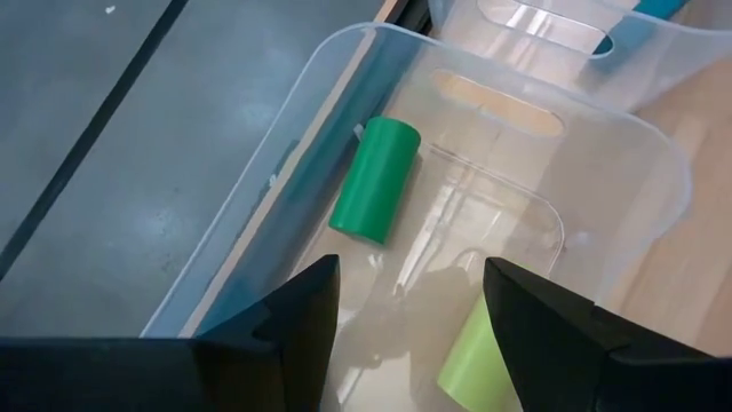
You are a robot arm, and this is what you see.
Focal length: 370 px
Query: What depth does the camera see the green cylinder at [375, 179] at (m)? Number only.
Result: 0.186
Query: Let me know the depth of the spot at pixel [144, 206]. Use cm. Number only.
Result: 128.3
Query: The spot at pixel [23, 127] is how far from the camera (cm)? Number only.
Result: 147.2
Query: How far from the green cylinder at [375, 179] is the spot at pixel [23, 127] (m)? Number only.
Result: 1.921
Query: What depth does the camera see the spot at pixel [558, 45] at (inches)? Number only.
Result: 8.4
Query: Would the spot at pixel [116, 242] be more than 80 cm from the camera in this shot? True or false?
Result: True
